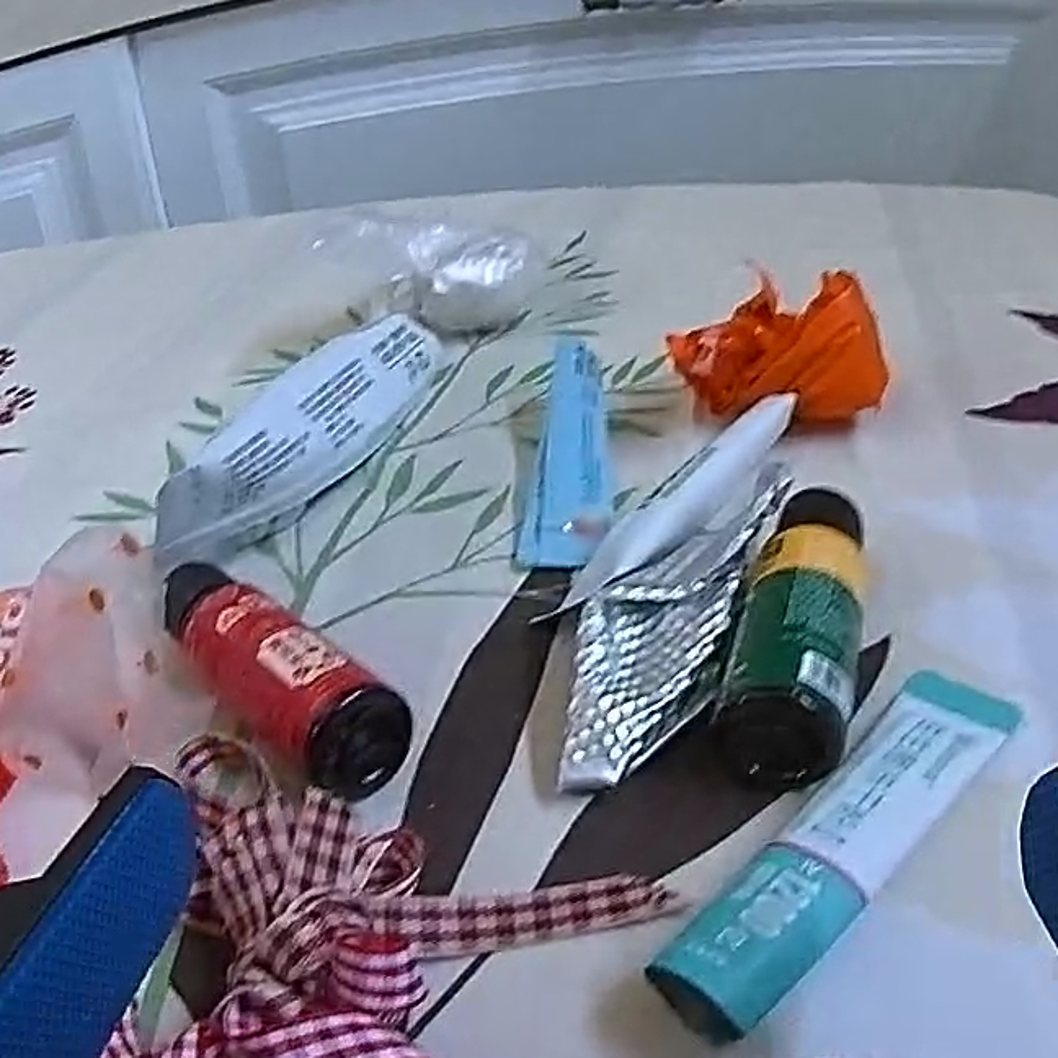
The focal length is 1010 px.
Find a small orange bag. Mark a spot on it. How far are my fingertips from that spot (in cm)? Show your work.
Where the fingertips would meet: pixel (619, 775), depth ≈ 12.9 cm
Small orange bag: pixel (818, 351), depth ≈ 26.2 cm
Ahead = object depth - fingertip depth = 26.2 - 12.9 = 13.3 cm
Right of the fingertips ≈ 5.4 cm
Down from the fingertips ≈ -7.5 cm
Total distance = √(ahead² + right² + down²) = √(13.3² + 5.4² + (-7.5)²) = 16.2 cm
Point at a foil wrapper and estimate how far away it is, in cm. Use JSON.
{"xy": [647, 662], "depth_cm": 18.8}
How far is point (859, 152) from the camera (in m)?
0.761
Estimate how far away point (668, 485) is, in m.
0.230
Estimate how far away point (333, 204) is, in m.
0.722
